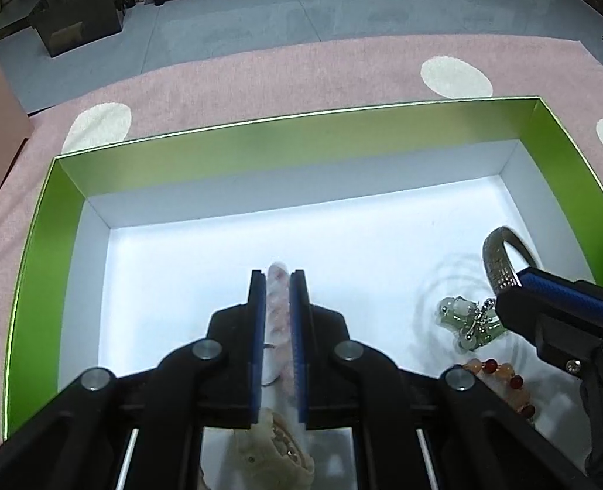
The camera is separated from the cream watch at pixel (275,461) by 0.12 meters.
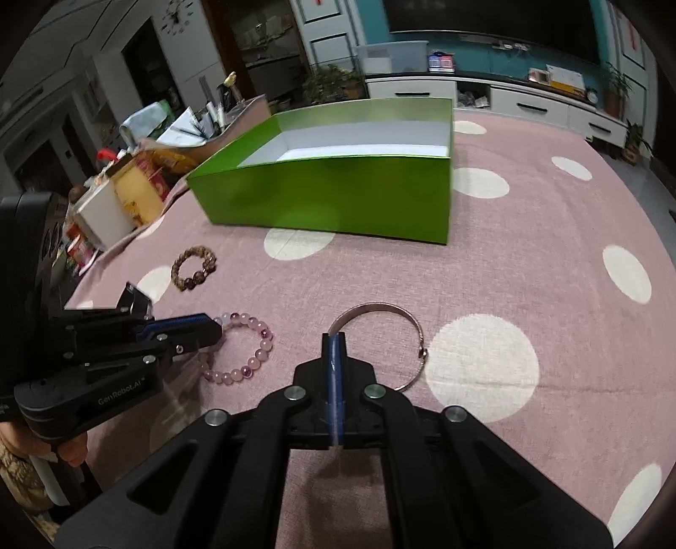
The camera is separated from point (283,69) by 2.71 meters.
